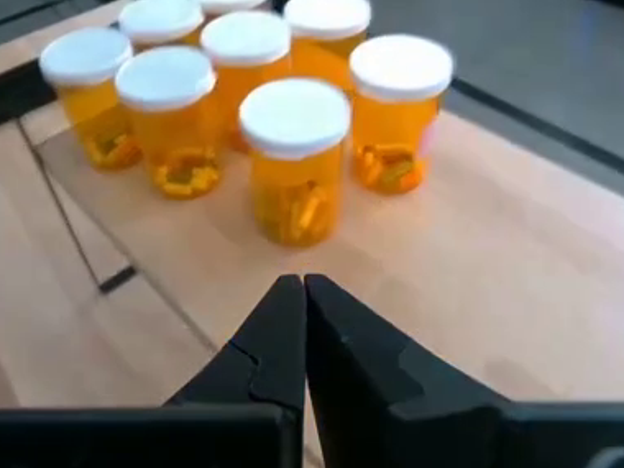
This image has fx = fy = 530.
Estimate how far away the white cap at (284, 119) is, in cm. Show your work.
Real size ~ 4.4 cm
Edge pixels: (240, 119), (350, 119)
Size in the image = 350 - 240 = 110 px
Depth = focal length * real size / size in the image = 530 * 4.4 / 110 = 21.2 cm
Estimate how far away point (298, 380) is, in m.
0.064
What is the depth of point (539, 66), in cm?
209.7
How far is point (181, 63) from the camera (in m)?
0.247
